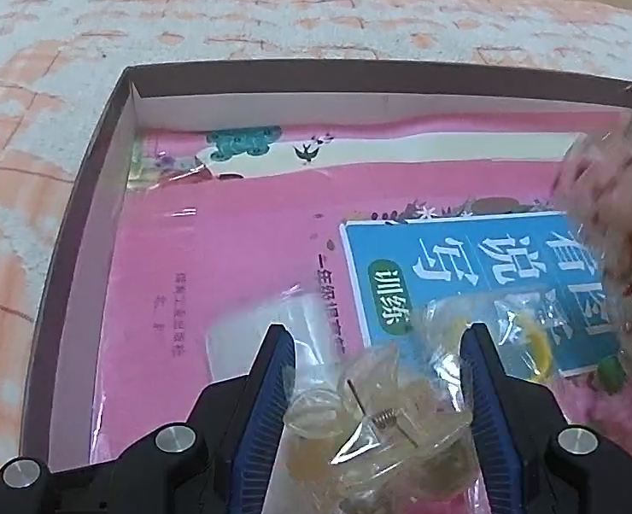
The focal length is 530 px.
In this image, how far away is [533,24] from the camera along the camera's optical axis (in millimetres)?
394

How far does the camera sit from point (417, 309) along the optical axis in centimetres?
18.5

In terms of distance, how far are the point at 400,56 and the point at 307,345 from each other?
8.92 inches

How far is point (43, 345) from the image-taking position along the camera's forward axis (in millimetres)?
132

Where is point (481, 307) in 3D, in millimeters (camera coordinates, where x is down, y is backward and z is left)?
(18, -175, -57)

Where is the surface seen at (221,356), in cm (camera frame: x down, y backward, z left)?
(3.3, -17.0, 3.1)

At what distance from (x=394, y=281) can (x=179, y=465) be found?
131mm

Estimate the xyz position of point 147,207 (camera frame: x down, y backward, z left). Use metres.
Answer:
(-0.020, -0.217, 0.072)

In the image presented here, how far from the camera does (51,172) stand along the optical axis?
0.229 metres

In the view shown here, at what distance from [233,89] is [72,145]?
89 millimetres

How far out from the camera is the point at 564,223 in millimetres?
224

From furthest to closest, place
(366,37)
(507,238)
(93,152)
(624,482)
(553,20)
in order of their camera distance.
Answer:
(553,20) > (366,37) > (507,238) > (93,152) > (624,482)

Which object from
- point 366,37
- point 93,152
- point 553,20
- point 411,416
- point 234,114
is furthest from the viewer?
point 553,20

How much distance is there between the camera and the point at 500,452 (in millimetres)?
78

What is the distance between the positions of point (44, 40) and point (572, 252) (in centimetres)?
36.8

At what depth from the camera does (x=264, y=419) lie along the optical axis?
0.315ft

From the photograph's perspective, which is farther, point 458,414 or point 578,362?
point 578,362

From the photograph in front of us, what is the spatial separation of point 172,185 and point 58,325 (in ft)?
0.327

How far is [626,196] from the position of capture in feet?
0.513

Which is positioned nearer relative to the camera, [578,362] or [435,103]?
[578,362]

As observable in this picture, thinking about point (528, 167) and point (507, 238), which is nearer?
point (507, 238)

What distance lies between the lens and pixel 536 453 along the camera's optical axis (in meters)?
0.073

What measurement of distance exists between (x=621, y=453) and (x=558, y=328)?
12.4 centimetres
